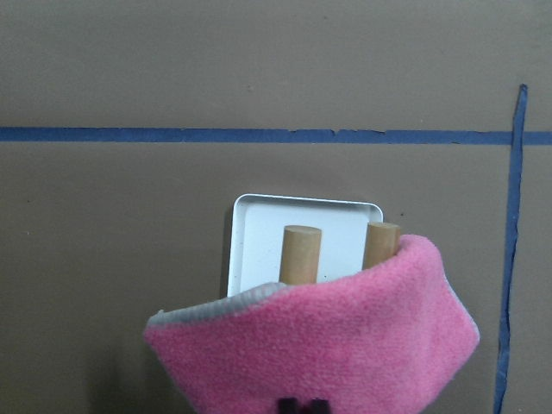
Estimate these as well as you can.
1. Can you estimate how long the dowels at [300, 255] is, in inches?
around 1 in
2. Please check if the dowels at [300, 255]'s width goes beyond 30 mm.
no
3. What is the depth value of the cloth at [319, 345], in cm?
around 15 cm
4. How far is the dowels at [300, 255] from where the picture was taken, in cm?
around 15 cm
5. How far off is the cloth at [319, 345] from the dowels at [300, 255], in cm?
around 4 cm
